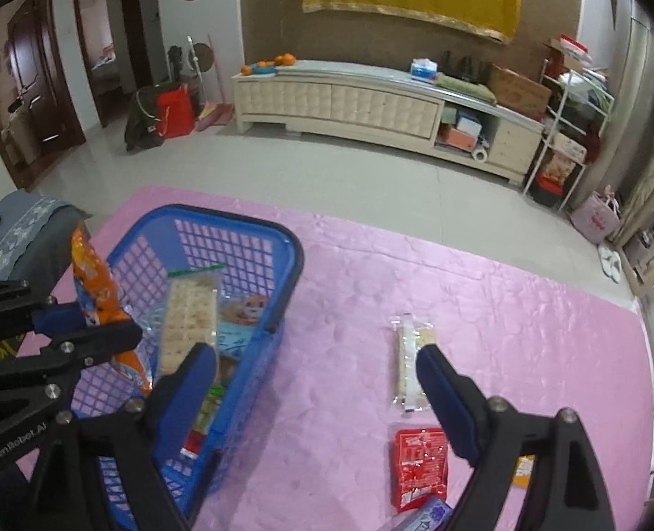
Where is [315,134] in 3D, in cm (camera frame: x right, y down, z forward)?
(-6.2, -75.2, 149.3)

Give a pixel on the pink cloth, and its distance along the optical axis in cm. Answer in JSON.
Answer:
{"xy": [521, 325], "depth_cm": 31.1}

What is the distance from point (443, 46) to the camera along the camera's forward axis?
3.633ft

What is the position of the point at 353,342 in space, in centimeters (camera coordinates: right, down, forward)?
(2.9, 8.4, 30.0)

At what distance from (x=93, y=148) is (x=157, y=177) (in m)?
1.253

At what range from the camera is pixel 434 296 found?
1.113 ft

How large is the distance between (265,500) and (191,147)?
173.7cm

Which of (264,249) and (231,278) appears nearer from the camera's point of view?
(264,249)

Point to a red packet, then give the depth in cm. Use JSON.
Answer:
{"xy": [420, 467], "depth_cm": 20.7}

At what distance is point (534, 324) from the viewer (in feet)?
1.023

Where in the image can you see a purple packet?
(415, 527)

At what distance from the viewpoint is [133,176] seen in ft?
4.225

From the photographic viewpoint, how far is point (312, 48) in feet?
4.362

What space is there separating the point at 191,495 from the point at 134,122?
1.932 m

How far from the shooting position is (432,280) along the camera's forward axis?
1.162 feet

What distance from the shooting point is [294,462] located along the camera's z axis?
0.712 feet

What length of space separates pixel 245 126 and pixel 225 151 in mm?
257

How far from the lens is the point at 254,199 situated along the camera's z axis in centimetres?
112.8

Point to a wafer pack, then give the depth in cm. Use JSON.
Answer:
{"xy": [408, 362], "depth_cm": 27.2}

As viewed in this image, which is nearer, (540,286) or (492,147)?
(540,286)

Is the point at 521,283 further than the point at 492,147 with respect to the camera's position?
No
